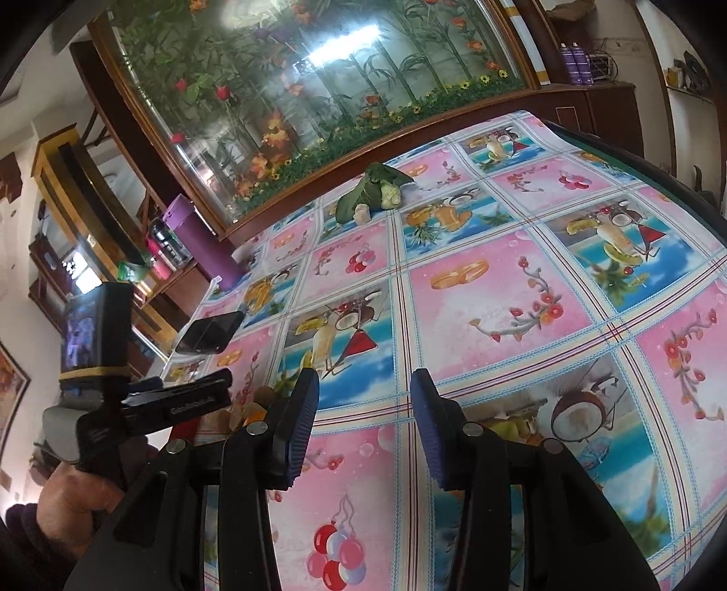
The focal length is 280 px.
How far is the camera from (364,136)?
1124mm

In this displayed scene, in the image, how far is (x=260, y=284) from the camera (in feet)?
1.488

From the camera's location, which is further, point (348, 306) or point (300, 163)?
point (300, 163)

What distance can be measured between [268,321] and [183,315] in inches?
82.97

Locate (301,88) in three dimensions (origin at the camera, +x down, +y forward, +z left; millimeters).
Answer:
(-989, 989, 274)

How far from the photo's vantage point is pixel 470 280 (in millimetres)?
222

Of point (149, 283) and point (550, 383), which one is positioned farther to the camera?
point (149, 283)

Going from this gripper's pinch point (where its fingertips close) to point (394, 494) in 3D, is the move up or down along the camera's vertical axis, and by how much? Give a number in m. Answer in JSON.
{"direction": "down", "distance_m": 0.071}

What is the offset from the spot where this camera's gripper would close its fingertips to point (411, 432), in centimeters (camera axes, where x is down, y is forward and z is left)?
(4.2, 2.6, -3.0)

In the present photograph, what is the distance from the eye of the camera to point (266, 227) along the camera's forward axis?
1.371m

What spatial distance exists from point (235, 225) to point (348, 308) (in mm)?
1372

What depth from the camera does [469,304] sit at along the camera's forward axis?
20.5cm

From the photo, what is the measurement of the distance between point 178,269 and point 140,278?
0.425m

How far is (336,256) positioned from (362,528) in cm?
32.4

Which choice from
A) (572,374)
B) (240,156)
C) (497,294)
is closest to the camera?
(572,374)

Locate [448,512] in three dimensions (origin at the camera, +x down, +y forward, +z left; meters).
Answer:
(0.107, 0.109, -0.045)

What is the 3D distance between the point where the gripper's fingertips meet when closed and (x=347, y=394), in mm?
80

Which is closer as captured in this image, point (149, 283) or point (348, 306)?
point (348, 306)

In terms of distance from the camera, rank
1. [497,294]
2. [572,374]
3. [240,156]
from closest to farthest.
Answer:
[572,374], [497,294], [240,156]

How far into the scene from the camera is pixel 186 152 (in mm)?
1157

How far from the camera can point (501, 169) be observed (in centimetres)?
34.0

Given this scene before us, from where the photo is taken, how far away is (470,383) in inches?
6.25

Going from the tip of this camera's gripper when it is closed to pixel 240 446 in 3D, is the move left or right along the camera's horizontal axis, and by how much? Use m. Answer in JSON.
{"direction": "left", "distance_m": 0.036}

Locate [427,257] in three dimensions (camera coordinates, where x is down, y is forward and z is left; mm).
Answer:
(-47, 273, -67)

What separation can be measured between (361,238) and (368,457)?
0.962ft

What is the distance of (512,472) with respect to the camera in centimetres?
6.2

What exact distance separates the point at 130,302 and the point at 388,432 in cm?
19.1
